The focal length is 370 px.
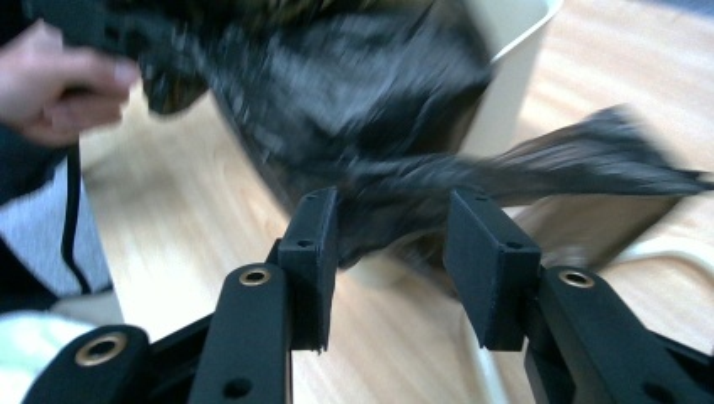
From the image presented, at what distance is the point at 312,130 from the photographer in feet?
0.508

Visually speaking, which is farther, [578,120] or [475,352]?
[578,120]

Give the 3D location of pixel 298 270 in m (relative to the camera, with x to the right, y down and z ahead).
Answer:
(-0.011, 0.014, 0.073)

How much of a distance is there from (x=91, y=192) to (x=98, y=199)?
0.016 m

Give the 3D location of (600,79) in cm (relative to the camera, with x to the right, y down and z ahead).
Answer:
(23.0, -11.5, 34.3)

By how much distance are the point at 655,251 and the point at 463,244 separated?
0.222m

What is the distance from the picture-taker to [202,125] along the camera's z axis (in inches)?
15.79

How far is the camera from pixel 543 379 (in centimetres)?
6.4

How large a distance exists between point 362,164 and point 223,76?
0.083 meters

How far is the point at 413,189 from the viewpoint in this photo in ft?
0.452

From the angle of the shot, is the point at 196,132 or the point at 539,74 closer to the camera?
the point at 539,74

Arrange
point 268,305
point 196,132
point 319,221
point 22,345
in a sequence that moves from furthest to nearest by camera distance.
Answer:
point 196,132
point 22,345
point 319,221
point 268,305

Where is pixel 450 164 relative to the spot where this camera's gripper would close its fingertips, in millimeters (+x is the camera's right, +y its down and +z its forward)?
(26, -20, 24)

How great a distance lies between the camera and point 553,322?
62 mm

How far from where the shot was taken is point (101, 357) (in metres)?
0.052

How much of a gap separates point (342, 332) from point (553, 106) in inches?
10.69

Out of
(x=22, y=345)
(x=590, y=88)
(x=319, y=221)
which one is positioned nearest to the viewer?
(x=319, y=221)

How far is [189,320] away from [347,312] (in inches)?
4.53

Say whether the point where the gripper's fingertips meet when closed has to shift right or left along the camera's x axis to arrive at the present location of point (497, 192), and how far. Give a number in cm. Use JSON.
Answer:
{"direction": "right", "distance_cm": 4.3}

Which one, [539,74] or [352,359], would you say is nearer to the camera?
[352,359]

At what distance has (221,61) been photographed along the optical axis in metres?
0.181

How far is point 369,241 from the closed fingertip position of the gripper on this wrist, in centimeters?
4.5

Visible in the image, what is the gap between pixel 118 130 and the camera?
0.422 metres

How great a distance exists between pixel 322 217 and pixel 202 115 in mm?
380

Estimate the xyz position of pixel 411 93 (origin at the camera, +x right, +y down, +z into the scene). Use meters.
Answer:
(0.023, -0.045, 0.153)

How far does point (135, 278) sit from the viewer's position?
291mm

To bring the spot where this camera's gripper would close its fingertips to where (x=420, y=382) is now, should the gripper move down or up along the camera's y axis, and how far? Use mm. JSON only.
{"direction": "down", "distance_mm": 100}
